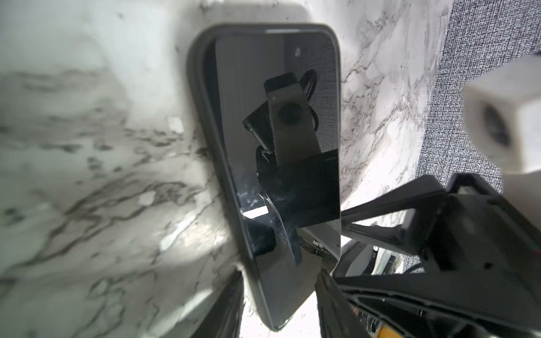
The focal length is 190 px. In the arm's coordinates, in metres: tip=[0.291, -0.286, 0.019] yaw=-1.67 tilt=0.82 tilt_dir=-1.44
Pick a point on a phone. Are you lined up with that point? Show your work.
Phone: pixel (263, 72)
Going straight down, the gripper lands at: (266, 274)
Error right in the picture ≈ -0.001 m
Error up in the picture ≈ 0.089 m
Picture right, in the arm's axes = (cos(yaw), sin(yaw)) = (cos(-1.67), sin(-1.67)) = (-0.099, -0.995)
Picture up, in the arm's axes = (-sin(yaw), cos(yaw)) = (0.995, -0.099)
Move = error right * picture right + error up * picture up = -0.001 * (-0.099, -0.995) + 0.089 * (0.995, -0.099) = (0.089, -0.008) m
New position = tip + move = (0.291, -0.286) + (0.089, -0.008) = (0.380, -0.294) m
Length of the move = sqrt(0.089^2 + (-0.008)^2) = 0.089 m
Lined up (within 0.02 m)? 0.089 >= 0.02, so no
